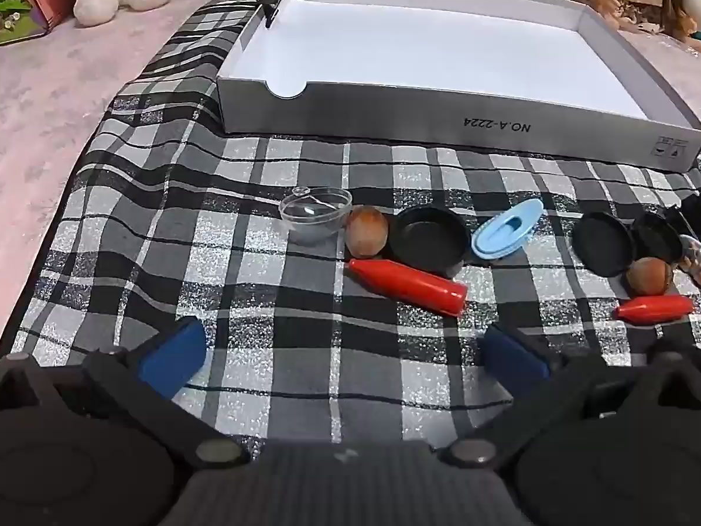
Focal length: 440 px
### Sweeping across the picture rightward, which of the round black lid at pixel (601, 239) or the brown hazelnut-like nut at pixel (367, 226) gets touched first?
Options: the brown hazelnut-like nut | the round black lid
the brown hazelnut-like nut

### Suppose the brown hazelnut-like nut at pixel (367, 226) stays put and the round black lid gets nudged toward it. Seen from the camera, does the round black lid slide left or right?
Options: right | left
left

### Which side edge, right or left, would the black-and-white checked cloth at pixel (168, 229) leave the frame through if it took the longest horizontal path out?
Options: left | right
right

